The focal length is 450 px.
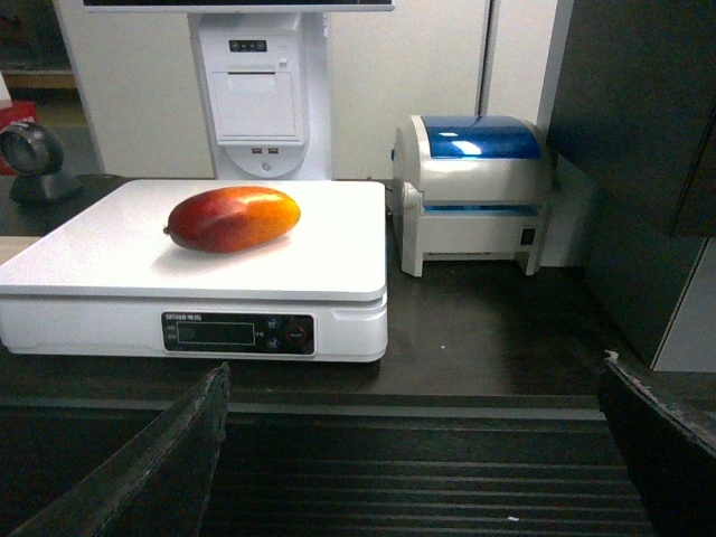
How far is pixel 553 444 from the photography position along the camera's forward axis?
41.9cm

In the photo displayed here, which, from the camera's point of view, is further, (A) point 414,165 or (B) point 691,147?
(A) point 414,165

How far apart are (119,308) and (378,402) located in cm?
23.6

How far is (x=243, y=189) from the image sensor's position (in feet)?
1.360

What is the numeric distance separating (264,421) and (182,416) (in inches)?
13.76

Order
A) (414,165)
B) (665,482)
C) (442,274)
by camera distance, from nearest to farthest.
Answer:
(665,482) < (414,165) < (442,274)

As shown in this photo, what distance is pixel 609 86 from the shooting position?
37.7 cm

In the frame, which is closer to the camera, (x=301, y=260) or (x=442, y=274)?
(x=301, y=260)

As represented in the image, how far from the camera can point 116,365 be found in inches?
16.38

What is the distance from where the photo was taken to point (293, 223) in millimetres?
437

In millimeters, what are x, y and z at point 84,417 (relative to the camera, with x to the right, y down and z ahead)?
(-258, 127, 414)

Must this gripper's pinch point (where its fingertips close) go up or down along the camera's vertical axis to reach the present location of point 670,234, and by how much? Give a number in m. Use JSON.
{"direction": "up", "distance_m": 0.053}

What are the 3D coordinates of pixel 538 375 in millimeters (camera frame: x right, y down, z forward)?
(160, 89, 415)

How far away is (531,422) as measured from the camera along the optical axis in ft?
1.335

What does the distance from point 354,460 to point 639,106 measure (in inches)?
15.06

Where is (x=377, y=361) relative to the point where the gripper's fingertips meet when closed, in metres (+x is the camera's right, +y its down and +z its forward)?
(0.002, 0.056, 0.327)

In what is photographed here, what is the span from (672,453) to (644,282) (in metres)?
0.410

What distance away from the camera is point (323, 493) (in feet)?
1.490

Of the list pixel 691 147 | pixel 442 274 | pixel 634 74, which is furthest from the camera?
pixel 442 274

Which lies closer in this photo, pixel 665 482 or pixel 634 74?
pixel 665 482

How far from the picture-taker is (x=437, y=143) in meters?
0.513

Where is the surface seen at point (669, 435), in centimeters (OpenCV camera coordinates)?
(5.2, 2.7, 7.7)

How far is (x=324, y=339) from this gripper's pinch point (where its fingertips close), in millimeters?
291

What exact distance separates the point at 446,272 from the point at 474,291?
5.4 centimetres

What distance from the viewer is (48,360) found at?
1.384 ft

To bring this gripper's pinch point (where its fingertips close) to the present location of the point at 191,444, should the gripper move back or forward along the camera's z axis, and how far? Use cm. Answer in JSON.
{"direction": "back", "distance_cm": 2.1}

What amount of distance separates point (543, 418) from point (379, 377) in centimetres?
15.1
